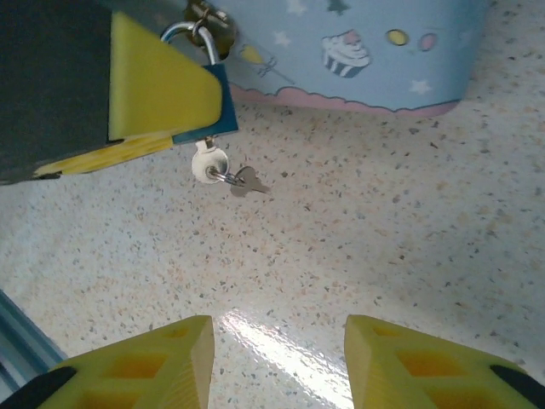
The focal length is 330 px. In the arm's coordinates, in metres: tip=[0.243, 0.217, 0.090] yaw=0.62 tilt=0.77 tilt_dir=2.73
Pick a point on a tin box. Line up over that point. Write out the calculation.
Tin box: pixel (358, 51)
Where the gripper would land: (352, 304)
Gap right in the picture ≈ 0.024 m
Gap up in the picture ≈ 0.087 m
Picture right, in the arm's axes = (cos(yaw), sin(yaw)) = (cos(0.62), sin(0.62)) = (0.814, 0.581)
Picture up, in the arm's axes = (-sin(yaw), cos(yaw)) = (-0.581, 0.814)
Move = gap right * picture right + gap up * picture up = 0.024 * (0.814, 0.581) + 0.087 * (-0.581, 0.814) = (-0.031, 0.085) m
Target = tip + move = (0.243, 0.217) + (-0.031, 0.085) = (0.212, 0.302) m
Distance to move = sqrt((-0.031)^2 + 0.085^2) = 0.090 m
Already lined up (within 0.02 m)? 0.090 >= 0.02, so no
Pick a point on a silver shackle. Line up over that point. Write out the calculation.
Silver shackle: pixel (210, 49)
Where the gripper would land: (352, 304)
Gap right in the picture ≈ -0.024 m
Gap up in the picture ≈ 0.095 m
Picture right, in the arm's axes = (cos(yaw), sin(yaw)) = (cos(0.62), sin(0.62)) = (0.814, 0.581)
Picture up, in the arm's axes = (-sin(yaw), cos(yaw)) = (-0.581, 0.814)
Move = gap right * picture right + gap up * picture up = -0.024 * (0.814, 0.581) + 0.095 * (-0.581, 0.814) = (-0.075, 0.063) m
Target = tip + move = (0.243, 0.217) + (-0.075, 0.063) = (0.168, 0.280) m
Distance to move = sqrt((-0.075)^2 + 0.063^2) = 0.098 m
Already lined up (within 0.02 m)? 0.098 >= 0.02, so no
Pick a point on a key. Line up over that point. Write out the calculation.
Key: pixel (209, 161)
Where the gripper would land: (352, 304)
Gap right in the picture ≈ -0.032 m
Gap up in the picture ≈ 0.057 m
Picture right, in the arm's axes = (cos(yaw), sin(yaw)) = (cos(0.62), sin(0.62)) = (0.814, 0.581)
Picture up, in the arm's axes = (-sin(yaw), cos(yaw)) = (-0.581, 0.814)
Move = gap right * picture right + gap up * picture up = -0.032 * (0.814, 0.581) + 0.057 * (-0.581, 0.814) = (-0.059, 0.028) m
Target = tip + move = (0.243, 0.217) + (-0.059, 0.028) = (0.184, 0.245) m
Distance to move = sqrt((-0.059)^2 + 0.028^2) = 0.065 m
Already lined up (within 0.02 m)? 0.065 >= 0.02, so no
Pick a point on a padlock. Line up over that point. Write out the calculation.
Padlock: pixel (227, 116)
Where the gripper would land: (352, 304)
Gap right in the picture ≈ -0.021 m
Gap up in the picture ≈ 0.072 m
Picture right, in the arm's axes = (cos(yaw), sin(yaw)) = (cos(0.62), sin(0.62)) = (0.814, 0.581)
Picture up, in the arm's axes = (-sin(yaw), cos(yaw)) = (-0.581, 0.814)
Move = gap right * picture right + gap up * picture up = -0.021 * (0.814, 0.581) + 0.072 * (-0.581, 0.814) = (-0.059, 0.046) m
Target = tip + move = (0.243, 0.217) + (-0.059, 0.046) = (0.184, 0.263) m
Distance to move = sqrt((-0.059)^2 + 0.046^2) = 0.075 m
Already lined up (within 0.02 m)? 0.075 >= 0.02, so no
